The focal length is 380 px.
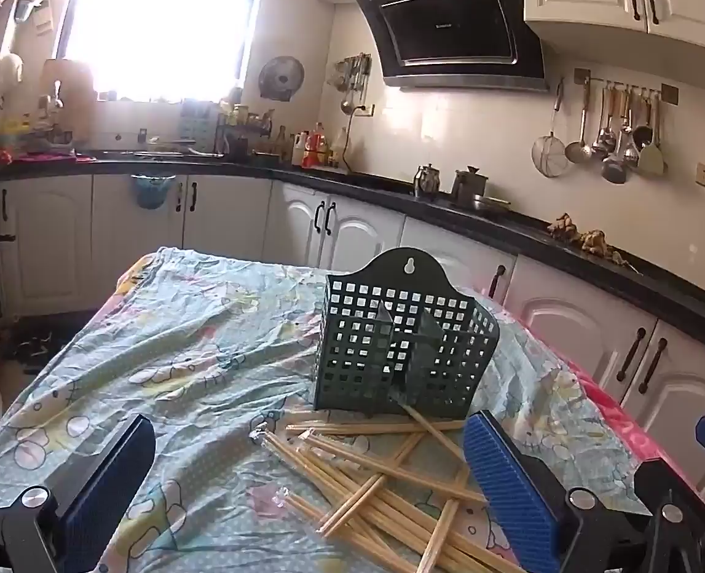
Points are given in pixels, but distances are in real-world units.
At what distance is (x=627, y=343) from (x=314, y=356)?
0.687m

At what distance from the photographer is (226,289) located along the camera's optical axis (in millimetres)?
611

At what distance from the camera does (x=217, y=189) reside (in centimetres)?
155.3

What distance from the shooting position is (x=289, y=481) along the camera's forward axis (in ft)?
0.877

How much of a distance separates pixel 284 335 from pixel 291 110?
6.726 feet

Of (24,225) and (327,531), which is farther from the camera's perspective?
(24,225)

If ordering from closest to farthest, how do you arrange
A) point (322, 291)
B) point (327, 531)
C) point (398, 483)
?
point (327, 531) → point (398, 483) → point (322, 291)

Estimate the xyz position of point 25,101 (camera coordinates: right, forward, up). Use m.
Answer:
(-1.534, 1.161, 0.973)

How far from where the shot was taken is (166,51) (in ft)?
5.386

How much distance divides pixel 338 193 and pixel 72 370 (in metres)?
1.172

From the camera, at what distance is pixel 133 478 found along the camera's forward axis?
0.076 metres

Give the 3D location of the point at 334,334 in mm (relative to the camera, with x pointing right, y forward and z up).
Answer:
(-17, 344, -44)

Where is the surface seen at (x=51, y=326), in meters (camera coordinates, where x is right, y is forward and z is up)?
(-1.240, 1.204, -0.141)

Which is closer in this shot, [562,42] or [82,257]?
[562,42]

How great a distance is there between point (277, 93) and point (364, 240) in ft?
4.499

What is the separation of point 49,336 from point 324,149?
1656mm

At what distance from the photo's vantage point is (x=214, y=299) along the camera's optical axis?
568 millimetres

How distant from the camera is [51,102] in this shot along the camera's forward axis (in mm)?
1088

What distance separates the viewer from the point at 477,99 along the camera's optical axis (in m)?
1.485

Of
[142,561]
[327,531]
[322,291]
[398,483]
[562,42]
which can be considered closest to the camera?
[142,561]

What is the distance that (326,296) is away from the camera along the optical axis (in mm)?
361

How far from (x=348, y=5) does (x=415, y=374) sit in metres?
2.549
